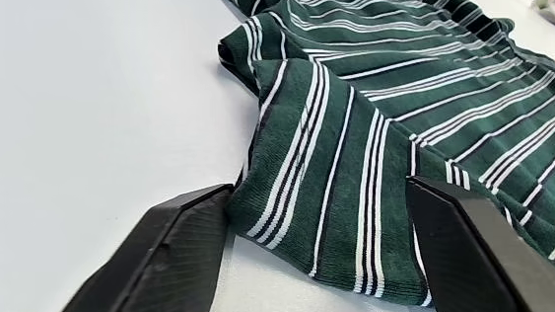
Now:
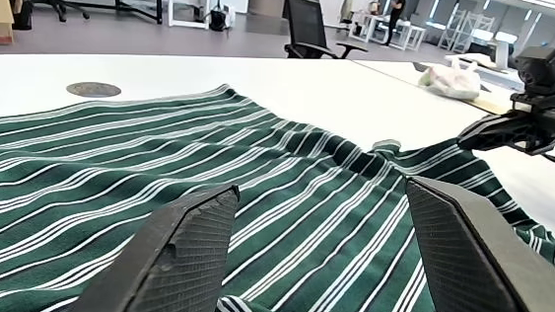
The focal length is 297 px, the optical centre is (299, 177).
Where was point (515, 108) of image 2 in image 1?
out of view
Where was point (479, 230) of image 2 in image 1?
on the gripper
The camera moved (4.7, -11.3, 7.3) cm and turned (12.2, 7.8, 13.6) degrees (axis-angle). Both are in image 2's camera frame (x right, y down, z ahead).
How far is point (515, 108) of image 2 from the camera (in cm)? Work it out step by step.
In image 1: out of view, so can't triangulate
Depth ≈ 34.8 cm
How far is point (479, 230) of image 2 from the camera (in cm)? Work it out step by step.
In image 1: it moves with the camera, so can't triangulate
Depth ≈ 6.2 cm
